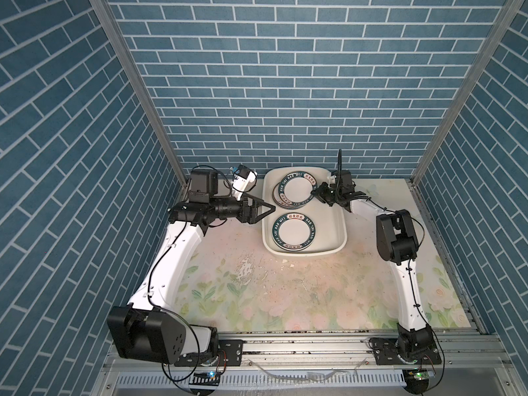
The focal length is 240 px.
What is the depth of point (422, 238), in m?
0.612
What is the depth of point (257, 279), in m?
0.910
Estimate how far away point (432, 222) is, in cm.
113.3
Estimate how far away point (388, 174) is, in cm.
126.8
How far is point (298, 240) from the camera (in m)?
0.986
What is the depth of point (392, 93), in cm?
93.1
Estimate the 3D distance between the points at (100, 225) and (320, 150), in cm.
87.1
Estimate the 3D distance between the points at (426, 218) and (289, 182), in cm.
66.2
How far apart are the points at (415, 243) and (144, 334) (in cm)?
65.1
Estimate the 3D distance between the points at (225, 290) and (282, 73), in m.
0.810
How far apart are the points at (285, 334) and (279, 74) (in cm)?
90.5
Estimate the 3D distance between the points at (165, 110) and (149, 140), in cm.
13.7
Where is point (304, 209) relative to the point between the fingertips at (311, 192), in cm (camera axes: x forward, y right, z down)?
0.2, -3.1, 7.7
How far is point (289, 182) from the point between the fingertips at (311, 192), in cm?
12.3
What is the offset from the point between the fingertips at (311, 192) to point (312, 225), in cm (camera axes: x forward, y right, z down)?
-6.5, -0.1, 14.2
